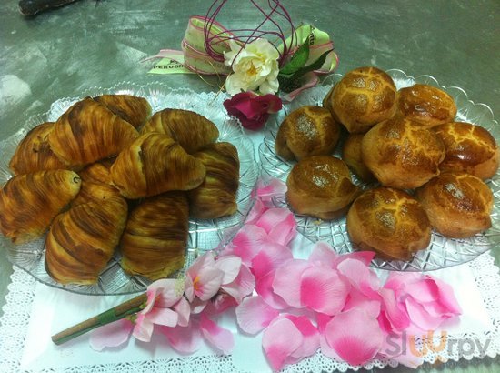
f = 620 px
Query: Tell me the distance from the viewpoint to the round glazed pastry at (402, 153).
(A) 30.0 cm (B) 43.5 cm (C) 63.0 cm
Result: C
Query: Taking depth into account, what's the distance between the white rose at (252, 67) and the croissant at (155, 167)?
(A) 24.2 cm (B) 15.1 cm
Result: A
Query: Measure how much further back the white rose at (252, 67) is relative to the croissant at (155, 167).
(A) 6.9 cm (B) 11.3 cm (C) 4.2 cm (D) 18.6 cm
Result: D
